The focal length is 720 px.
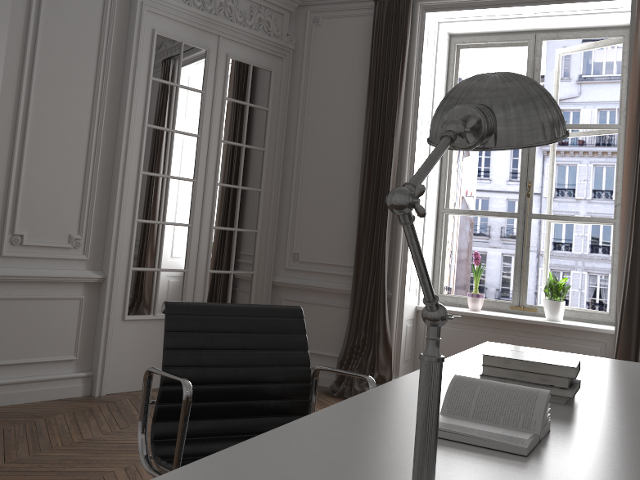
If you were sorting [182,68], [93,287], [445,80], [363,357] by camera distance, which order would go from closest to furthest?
[93,287] < [182,68] < [363,357] < [445,80]

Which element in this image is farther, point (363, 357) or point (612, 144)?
point (612, 144)

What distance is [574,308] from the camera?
6035 mm

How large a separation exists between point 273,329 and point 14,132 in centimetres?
278

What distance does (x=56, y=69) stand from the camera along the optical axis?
14.7 ft

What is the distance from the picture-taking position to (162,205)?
5.12m

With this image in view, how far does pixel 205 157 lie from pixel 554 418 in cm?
394

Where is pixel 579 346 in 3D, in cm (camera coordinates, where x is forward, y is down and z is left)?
(540, 77, -189)

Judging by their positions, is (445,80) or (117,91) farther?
(445,80)

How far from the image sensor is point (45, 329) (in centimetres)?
456

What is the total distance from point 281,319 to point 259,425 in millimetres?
330

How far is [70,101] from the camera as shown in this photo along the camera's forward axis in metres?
4.57

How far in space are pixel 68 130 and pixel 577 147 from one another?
608 centimetres

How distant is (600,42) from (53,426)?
5009mm

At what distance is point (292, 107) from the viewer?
607 centimetres

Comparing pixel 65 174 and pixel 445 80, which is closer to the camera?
pixel 65 174

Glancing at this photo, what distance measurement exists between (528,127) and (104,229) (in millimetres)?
4142

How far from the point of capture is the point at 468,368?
2.55m

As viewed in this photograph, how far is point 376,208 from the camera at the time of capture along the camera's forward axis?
565 cm

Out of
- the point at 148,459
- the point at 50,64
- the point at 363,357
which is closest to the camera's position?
the point at 148,459

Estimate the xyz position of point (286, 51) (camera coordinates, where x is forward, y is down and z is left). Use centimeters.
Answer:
(595, -158, 28)

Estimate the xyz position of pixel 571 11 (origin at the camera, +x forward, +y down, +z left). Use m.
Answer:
(5.42, -1.74, -1.91)

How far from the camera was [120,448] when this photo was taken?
148 inches
